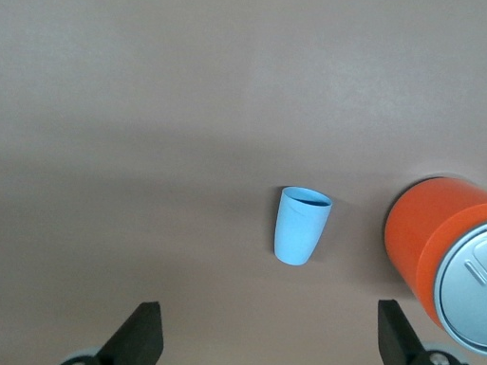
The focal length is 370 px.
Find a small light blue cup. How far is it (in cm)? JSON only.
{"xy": [304, 211], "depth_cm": 53.2}
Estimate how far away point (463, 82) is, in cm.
56.0
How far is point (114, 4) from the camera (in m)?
0.550
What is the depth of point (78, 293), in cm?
63.7
